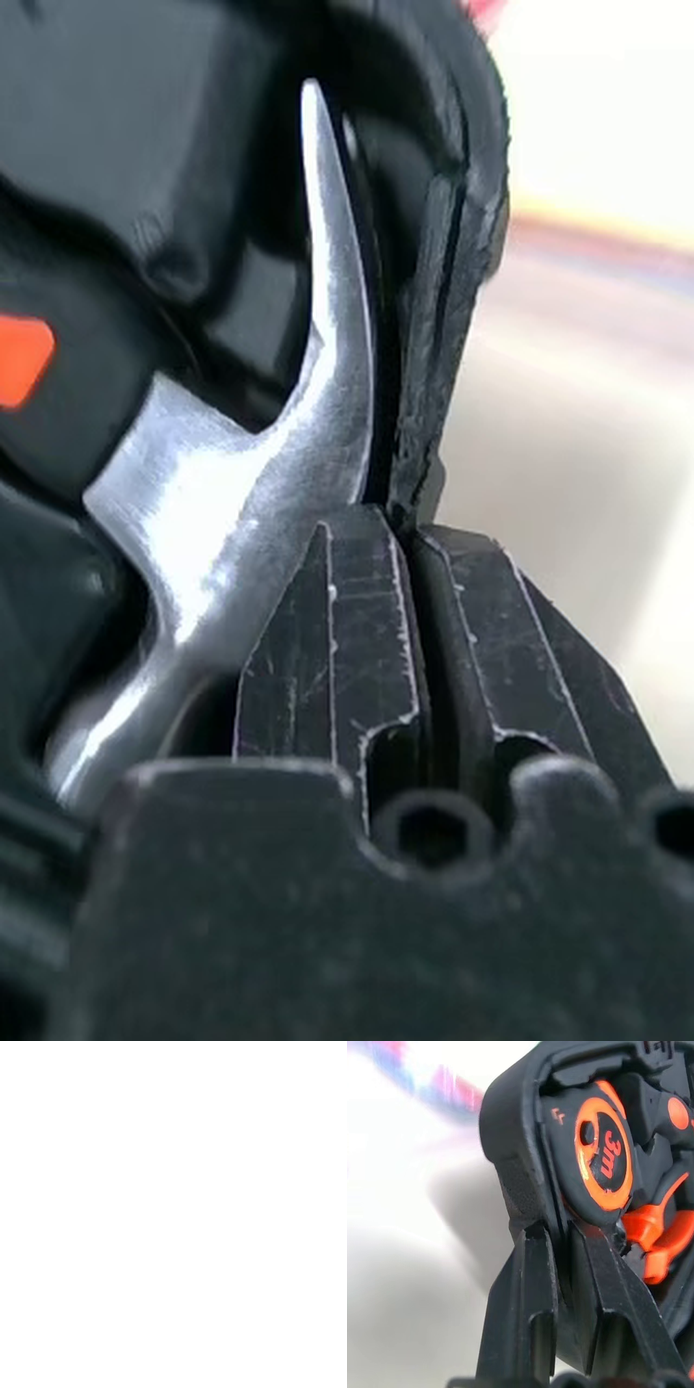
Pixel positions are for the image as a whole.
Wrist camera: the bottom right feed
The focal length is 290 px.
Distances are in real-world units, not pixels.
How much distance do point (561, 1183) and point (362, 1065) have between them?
0.28 metres

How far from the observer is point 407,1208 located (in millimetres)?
179

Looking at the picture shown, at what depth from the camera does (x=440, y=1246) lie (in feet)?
0.54

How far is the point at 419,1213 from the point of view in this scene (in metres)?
0.18

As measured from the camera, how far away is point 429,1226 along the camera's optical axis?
0.565ft

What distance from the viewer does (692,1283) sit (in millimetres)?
169

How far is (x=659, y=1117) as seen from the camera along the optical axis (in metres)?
0.15

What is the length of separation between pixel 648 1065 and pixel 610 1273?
119 mm

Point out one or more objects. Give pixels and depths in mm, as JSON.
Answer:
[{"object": "tape measure", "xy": [604, 1156], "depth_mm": 108}]

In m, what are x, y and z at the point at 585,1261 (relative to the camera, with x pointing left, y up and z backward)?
(-0.015, -0.011, -0.068)

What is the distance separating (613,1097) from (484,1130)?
62mm

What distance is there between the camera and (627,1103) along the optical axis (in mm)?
140

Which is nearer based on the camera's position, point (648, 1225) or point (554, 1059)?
point (554, 1059)

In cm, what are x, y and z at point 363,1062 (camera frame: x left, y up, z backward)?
(15.1, 14.7, -28.1)

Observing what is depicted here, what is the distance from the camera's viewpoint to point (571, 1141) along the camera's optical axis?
3.69 inches

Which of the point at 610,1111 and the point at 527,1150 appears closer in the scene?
the point at 527,1150

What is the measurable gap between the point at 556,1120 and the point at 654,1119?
0.09 metres
